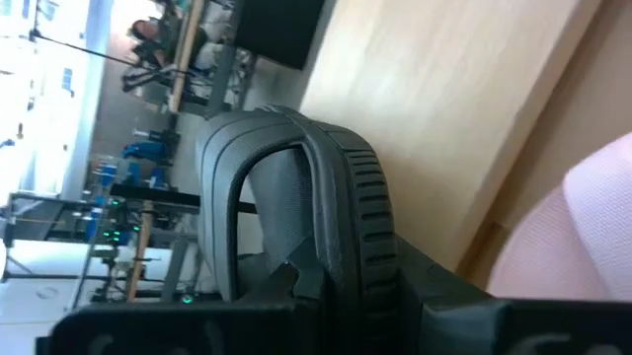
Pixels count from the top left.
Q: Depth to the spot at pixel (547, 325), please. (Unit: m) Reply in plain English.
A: The depth of the spot at pixel (547, 325) is 0.04 m.
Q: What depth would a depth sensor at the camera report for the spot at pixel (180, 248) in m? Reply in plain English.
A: Along the camera's viewing axis, the spot at pixel (180, 248) is 2.96 m out.
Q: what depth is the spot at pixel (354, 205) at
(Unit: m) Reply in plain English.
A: Relative to the camera, the spot at pixel (354, 205) sits at a depth of 0.08 m.
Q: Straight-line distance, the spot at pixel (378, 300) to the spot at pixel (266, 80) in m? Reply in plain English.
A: The spot at pixel (378, 300) and the spot at pixel (266, 80) are 3.23 m apart.
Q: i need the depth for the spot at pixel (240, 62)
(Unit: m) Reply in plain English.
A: The z-distance from the camera to the spot at pixel (240, 62) is 2.68 m.
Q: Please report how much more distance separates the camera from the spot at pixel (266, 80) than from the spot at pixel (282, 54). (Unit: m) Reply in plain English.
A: The difference in camera distance, the spot at pixel (266, 80) minus the spot at pixel (282, 54), is 0.79 m.
